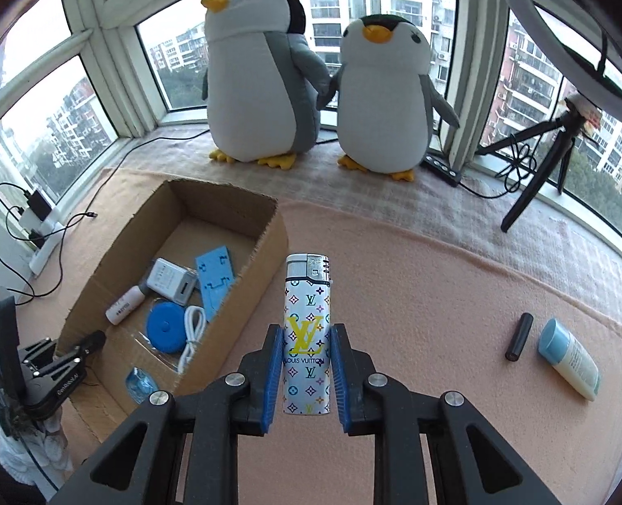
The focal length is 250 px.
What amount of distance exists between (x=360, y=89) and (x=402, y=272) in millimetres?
209

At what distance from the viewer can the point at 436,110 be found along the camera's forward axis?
0.238 m

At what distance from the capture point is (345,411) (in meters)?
0.064

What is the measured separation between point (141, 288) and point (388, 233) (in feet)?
0.926

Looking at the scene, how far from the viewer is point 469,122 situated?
0.256 m

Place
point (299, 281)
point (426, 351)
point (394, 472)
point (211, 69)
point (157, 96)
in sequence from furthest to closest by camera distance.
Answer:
point (157, 96)
point (211, 69)
point (426, 351)
point (299, 281)
point (394, 472)

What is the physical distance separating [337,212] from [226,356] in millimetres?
194

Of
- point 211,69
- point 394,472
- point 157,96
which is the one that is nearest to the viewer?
point 394,472

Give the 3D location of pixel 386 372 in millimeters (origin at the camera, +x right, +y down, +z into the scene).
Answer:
(65, 101, 190)

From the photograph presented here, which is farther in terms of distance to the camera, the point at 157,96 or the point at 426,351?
the point at 157,96

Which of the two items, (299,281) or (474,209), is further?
(474,209)

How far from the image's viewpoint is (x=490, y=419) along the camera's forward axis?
147 millimetres

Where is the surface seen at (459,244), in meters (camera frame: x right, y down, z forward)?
(0.168, -0.011, 0.252)

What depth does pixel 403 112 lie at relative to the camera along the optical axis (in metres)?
0.240

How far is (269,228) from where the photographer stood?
0.649 ft

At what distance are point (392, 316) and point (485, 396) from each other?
125 mm

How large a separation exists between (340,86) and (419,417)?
0.320 meters

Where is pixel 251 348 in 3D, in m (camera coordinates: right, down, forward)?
(-0.054, 0.086, 0.211)

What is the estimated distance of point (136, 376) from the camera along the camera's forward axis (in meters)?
0.176

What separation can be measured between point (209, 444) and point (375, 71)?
1.024 ft

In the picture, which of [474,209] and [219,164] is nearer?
[474,209]

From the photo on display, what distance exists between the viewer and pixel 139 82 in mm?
404

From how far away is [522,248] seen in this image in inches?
9.65
